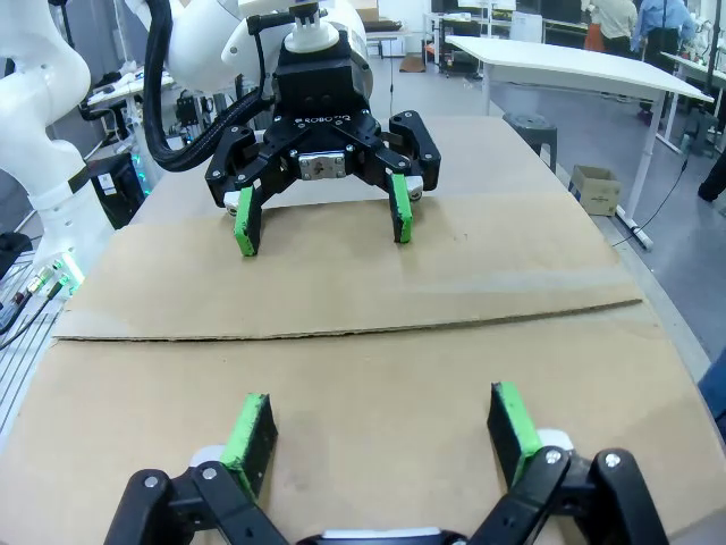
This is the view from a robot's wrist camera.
Relative to the camera, the point at <548, 298> sits at a depth of 19.5 centimeters.
From the viewpoint of this photo, the point at <104, 362> is 16.2 centimeters away.
In camera coordinates, the point at <577, 33> has a depth of 400.0 centimeters.
Along the camera's viewing axis, the point at <498, 43> is 144.9 centimeters out.
The photo places the point at <634, 132> at a depth of 279.1 centimeters.
Seen from the camera, the point at <545, 500> lies at a depth of 8.0 centimeters.
The distance between the lens and the point at <217, 307> is 18.7 centimeters.
Between the point at <634, 132> and the point at <104, 362>, the distance is 381.2 centimeters.
